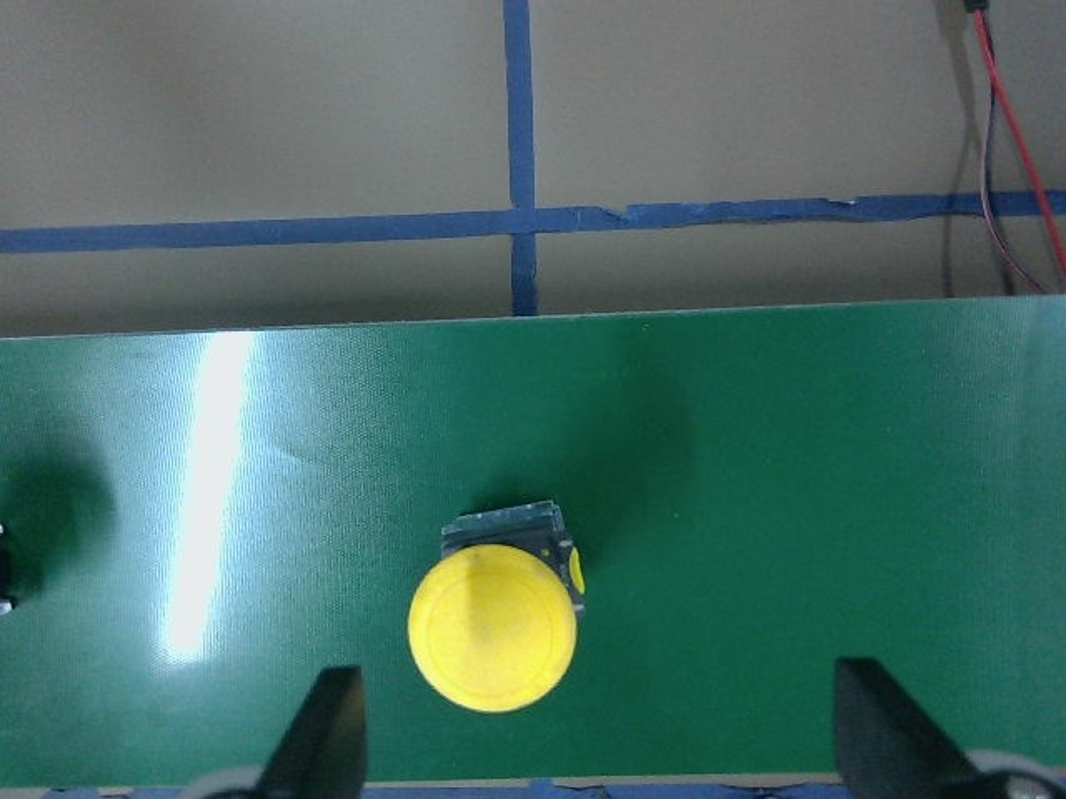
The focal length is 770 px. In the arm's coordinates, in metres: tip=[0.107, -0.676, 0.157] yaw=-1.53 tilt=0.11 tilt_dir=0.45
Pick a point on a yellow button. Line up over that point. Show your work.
Yellow button: at (490, 623)
Spot straight below the gripper: (588, 587)
Error right in the picture ≈ -0.026 m
Error up in the picture ≈ 0.002 m
Picture right, in the arm's axes = (cos(yaw), sin(yaw)) = (cos(-1.53), sin(-1.53)) = (0.041, -0.999)
Picture up, in the arm's axes = (-sin(yaw), cos(yaw)) = (0.999, 0.041)
Move = error right × picture right + error up × picture up = -0.026 × (0.041, -0.999) + 0.002 × (0.999, 0.041) = (0.001, 0.026) m
New position = tip + move = (0.107, -0.676) + (0.001, 0.026) = (0.108, -0.650) m
Distance to move = √(0.001² + 0.026²) = 0.026 m
Already lined up (within 0.02 m)? 0.026 ≥ 0.02, so no
